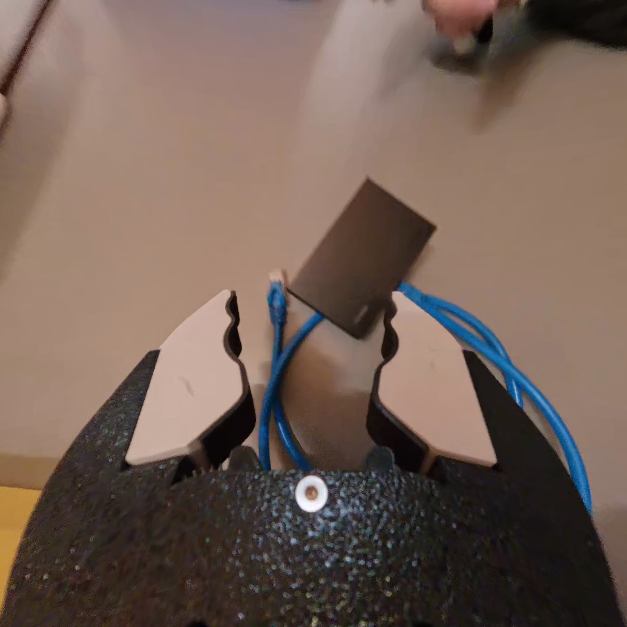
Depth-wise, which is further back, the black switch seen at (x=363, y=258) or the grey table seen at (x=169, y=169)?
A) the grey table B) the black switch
A) the grey table
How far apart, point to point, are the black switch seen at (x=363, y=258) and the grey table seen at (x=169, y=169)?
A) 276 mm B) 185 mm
B) 185 mm
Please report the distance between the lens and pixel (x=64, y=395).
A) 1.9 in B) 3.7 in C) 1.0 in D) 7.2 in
D) 7.2 in
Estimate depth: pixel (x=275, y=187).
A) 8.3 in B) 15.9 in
A) 8.3 in
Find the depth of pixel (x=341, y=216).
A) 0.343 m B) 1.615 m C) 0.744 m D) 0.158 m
D) 0.158 m
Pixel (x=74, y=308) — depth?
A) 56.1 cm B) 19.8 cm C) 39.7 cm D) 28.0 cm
B) 19.8 cm
